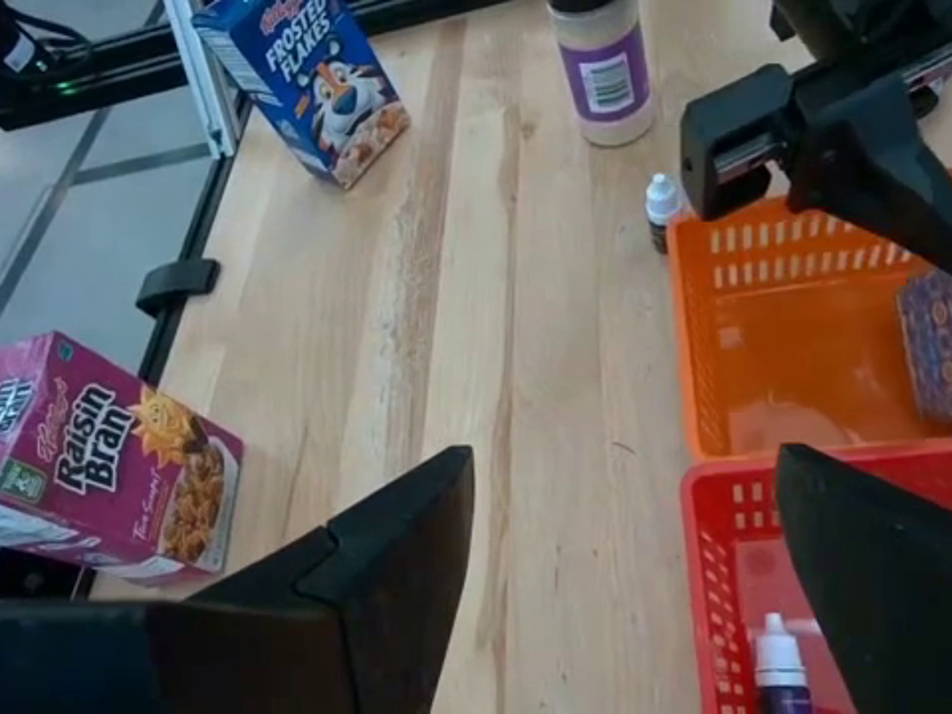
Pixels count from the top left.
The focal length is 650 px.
I want to touch the red basket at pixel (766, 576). How should I move, in my own frame? Round it. -> right 7 centimeters, down 11 centimeters and forward 11 centimeters
What distance along the pointing axis separates the jaws from the Raisin Bran box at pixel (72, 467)? Round it. -> 12 centimeters
Quick one: is the Raisin Bran box leftward of the tool tip? -> yes
how much further forward from the gripper tips to the purple-labelled jar
Round it. -> 29 centimeters
how much up/down does the arm need to go, in the tool frame, to face the purple-labelled jar straight on
Round it. -> up 8 centimeters
